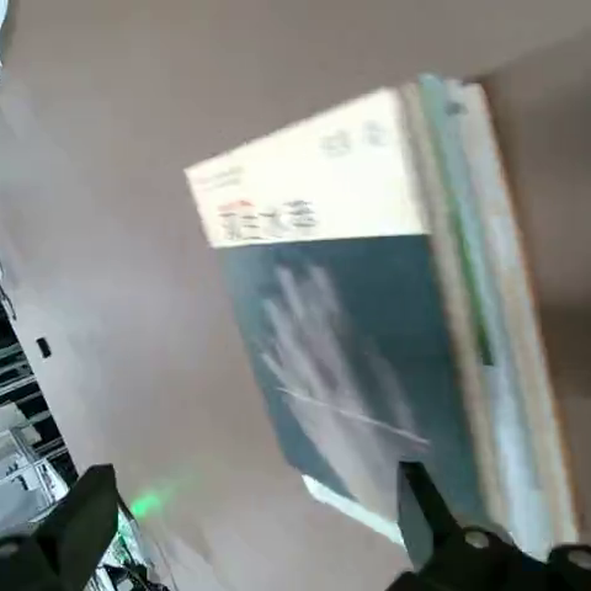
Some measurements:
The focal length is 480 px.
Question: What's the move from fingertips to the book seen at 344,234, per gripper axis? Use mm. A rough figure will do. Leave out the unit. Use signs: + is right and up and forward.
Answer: [32, 75, 54]

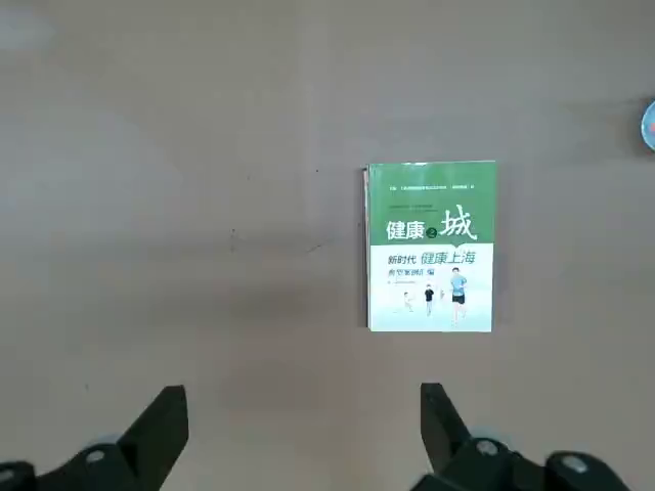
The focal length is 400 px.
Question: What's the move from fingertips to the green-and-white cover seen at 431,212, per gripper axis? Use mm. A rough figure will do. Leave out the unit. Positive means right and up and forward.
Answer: [149, 57, 402]

